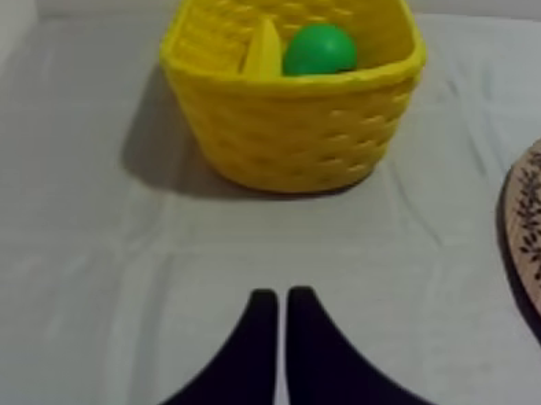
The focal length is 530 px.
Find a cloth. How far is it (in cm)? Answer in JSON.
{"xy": [83, 249], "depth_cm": 36.6}
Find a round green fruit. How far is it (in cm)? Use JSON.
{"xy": [319, 48], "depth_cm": 45.7}
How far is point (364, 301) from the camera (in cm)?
32.2
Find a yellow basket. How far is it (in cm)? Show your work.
Pixel: (290, 132)
Endpoints: (165, 74), (420, 74)
Span in pixels = 420 - 165 = 255 px
Actual span ≈ 17.4 cm
Depth = focal length × actual span / span in pixels = 530 × 17.4 / 255 = 36.2 cm
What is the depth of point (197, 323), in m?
0.315
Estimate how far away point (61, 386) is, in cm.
28.0
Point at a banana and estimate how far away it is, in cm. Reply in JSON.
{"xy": [261, 48], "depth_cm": 49.0}
